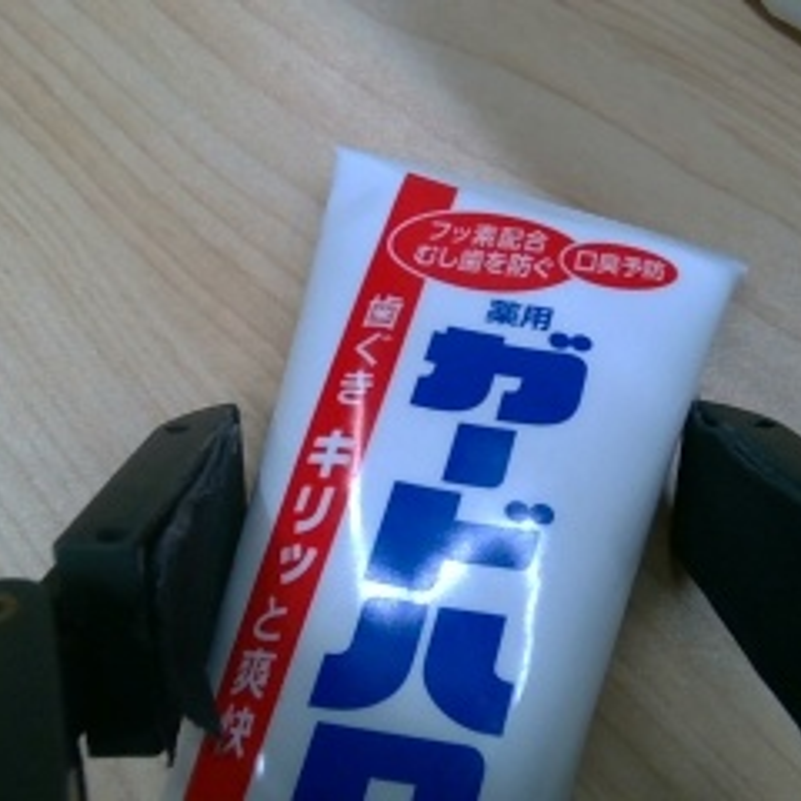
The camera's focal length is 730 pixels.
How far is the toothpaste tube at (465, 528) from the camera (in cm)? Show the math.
Real span ≈ 4.4 cm
Edge pixels: (261, 473), (631, 573)
Apparent span = √((631 - 261)² + (573 - 473)²) = 383 px
Depth = focal length · real span / apparent span = 730 · 4.4 / 383 = 8.4 cm
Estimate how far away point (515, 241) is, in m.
0.098
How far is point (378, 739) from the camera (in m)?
0.073
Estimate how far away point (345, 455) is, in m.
0.080
